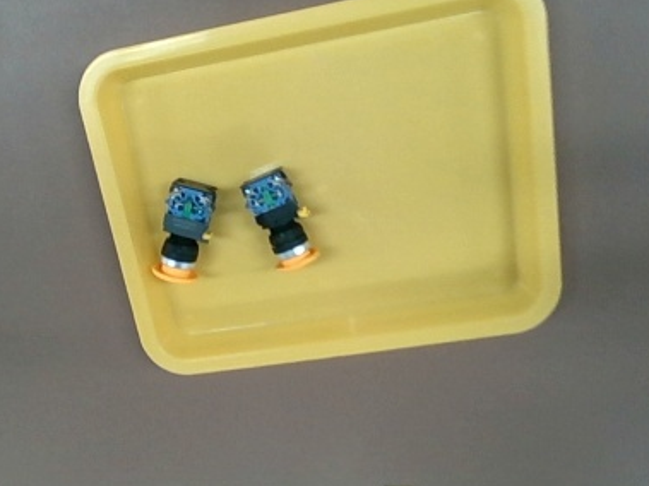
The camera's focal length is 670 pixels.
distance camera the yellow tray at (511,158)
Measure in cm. Maybe 51.8 centimetres.
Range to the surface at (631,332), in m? The depth is 0.559 metres.
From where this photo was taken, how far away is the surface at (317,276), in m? Roughly 0.545 metres.
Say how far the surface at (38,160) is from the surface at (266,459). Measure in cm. Roughly 33.0 centimetres in a straight line.
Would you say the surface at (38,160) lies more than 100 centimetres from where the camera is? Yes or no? no
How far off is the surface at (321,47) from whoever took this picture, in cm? I'd say 49.4 centimetres.
